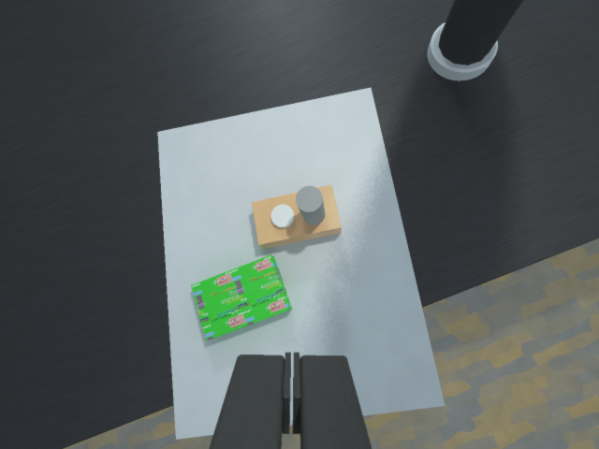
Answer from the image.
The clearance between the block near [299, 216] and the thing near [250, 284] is 1.4 centimeters.
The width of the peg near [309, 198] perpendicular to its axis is 2.9 centimeters.
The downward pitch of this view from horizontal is 76°.
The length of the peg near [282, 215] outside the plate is 0.8 centimeters.
